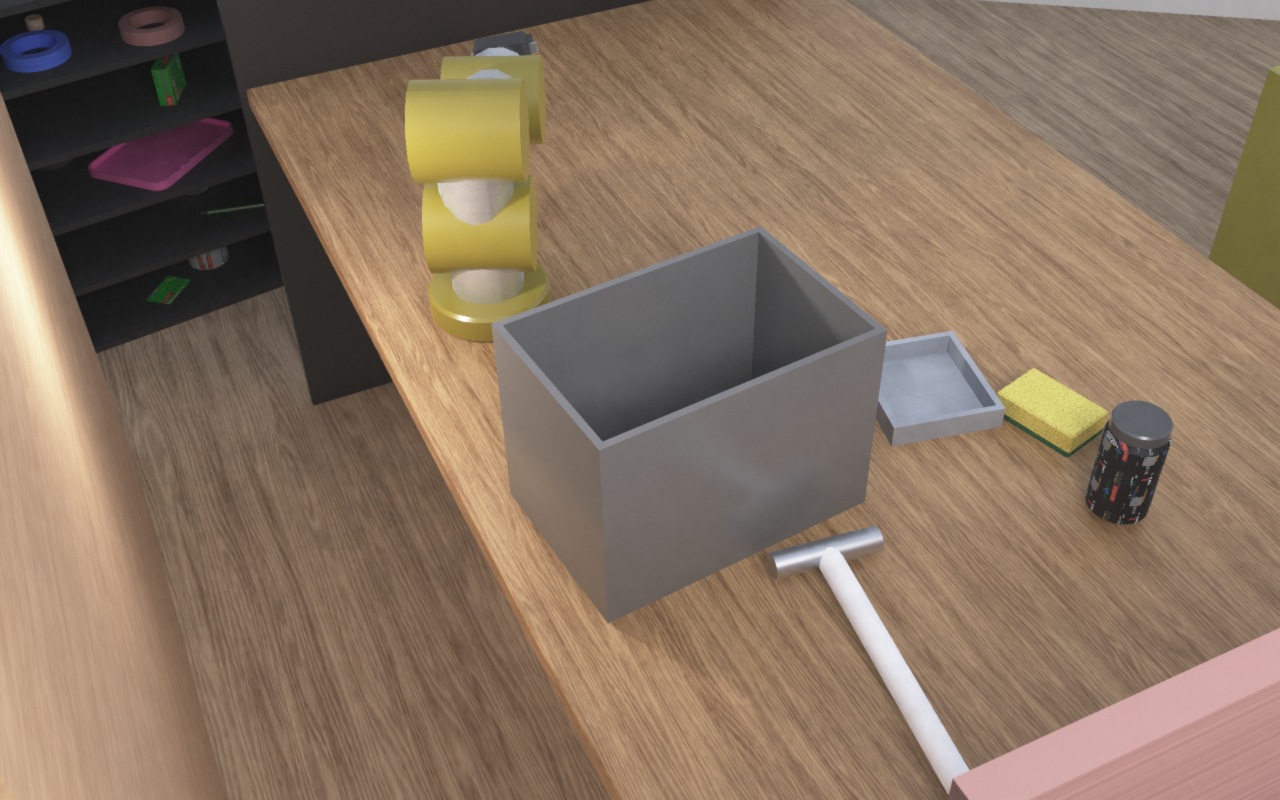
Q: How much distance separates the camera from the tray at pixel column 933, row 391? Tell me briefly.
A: Roughly 1.5 meters from the viewpoint.
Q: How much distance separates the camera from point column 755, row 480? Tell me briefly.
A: Roughly 1.2 meters from the viewpoint.
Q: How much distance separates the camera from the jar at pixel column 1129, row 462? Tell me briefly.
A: Roughly 1.3 meters from the viewpoint.
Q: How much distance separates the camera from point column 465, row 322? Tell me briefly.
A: Roughly 1.5 meters from the viewpoint.
